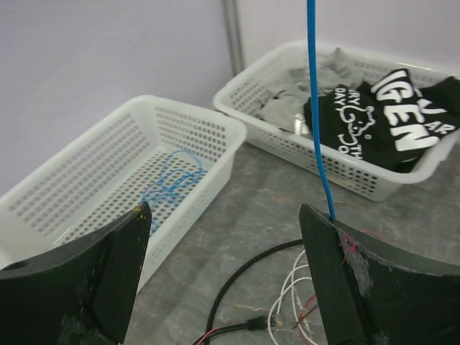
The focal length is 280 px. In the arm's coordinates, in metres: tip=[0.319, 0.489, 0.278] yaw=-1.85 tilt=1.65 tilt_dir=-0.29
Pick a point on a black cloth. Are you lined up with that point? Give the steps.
Black cloth: at (384, 123)
Where the gripper would land, going straight down: (258, 342)
Gap right in the picture ≈ 0.194 m
Gap up in the picture ≈ 0.216 m
Picture right, in the arm's axes = (cos(yaw), sin(yaw)) = (cos(-1.85), sin(-1.85)) = (-0.276, -0.961)
Picture up, in the arm's axes = (-sin(yaw), cos(yaw)) = (0.961, -0.276)
Move = gap right × picture right + gap up × picture up = 0.194 × (-0.276, -0.961) + 0.216 × (0.961, -0.276) = (0.154, -0.246) m
New position = tip + move = (0.319, 0.489) + (0.154, -0.246) = (0.473, 0.243) m
Distance to move = √(0.154² + (-0.246)²) = 0.290 m
Lined up (within 0.02 m)? 0.290 ≥ 0.02, so no
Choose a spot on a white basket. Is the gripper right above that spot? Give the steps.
White basket: at (99, 176)
Where the gripper would land, going straight down: (258, 342)
Gap right in the picture ≈ -0.265 m
Gap up in the picture ≈ 0.267 m
Picture right, in the arm's axes = (cos(yaw), sin(yaw)) = (cos(-1.85), sin(-1.85)) = (-0.276, -0.961)
Picture up, in the arm's axes = (-sin(yaw), cos(yaw)) = (0.961, -0.276)
Move = gap right × picture right + gap up × picture up = -0.265 × (-0.276, -0.961) + 0.267 × (0.961, -0.276) = (0.330, 0.181) m
New position = tip + move = (0.319, 0.489) + (0.330, 0.181) = (0.649, 0.670) m
Distance to move = √(0.330² + 0.181²) = 0.376 m
Lined up (within 0.02 m)? 0.376 ≥ 0.02, so no
